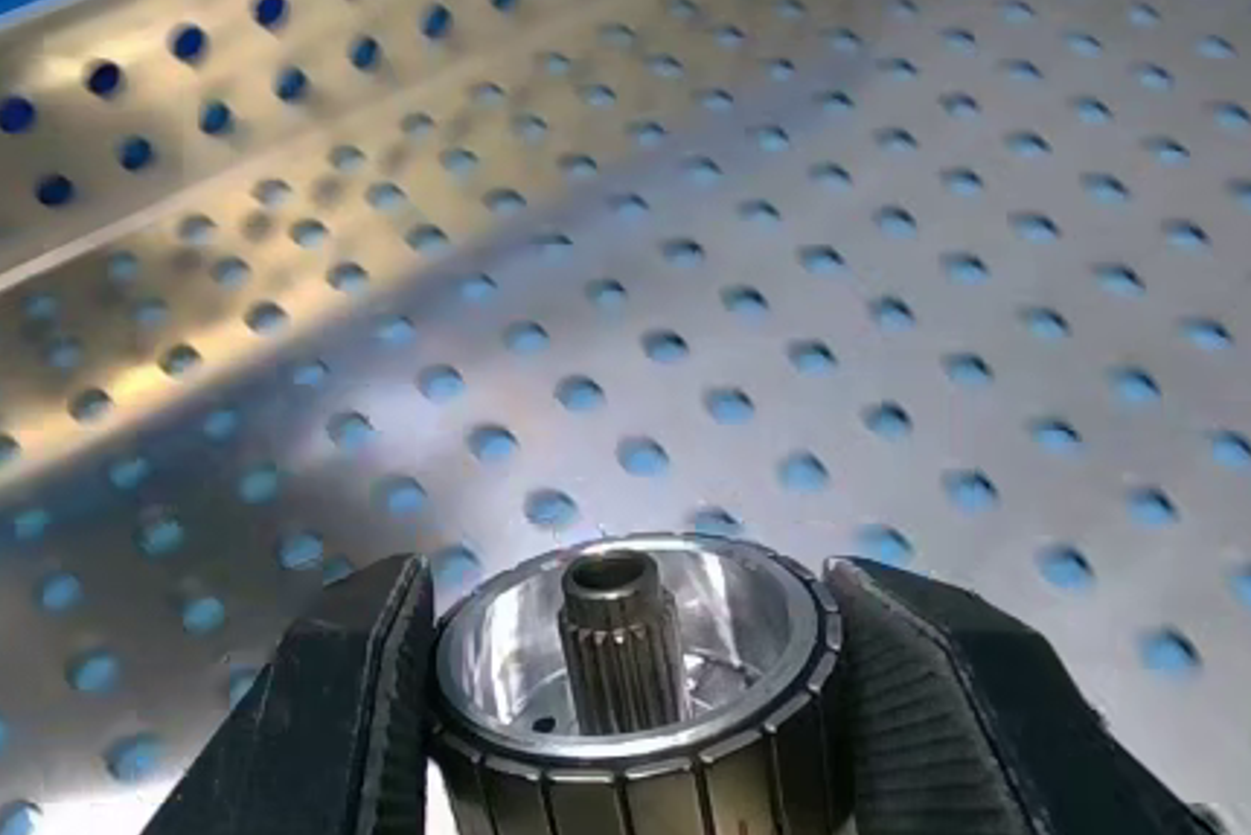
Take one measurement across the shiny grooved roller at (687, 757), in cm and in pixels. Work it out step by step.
True size ≈ 3.1 cm
Opposite edges: (437, 757), (839, 757)
Apparent size = 839 - 437 = 402 px
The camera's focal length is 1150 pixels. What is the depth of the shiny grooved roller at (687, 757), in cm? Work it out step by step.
Depth = focal length × true size / apparent size = 1150 × 3.1 / 402 = 8.9 cm
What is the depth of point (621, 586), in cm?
9.1
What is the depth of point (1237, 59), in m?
0.197
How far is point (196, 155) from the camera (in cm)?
20.5
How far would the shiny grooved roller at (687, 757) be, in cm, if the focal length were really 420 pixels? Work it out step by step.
Depth = focal length × true size / apparent size = 420 × 3.1 / 402 = 3.2 cm
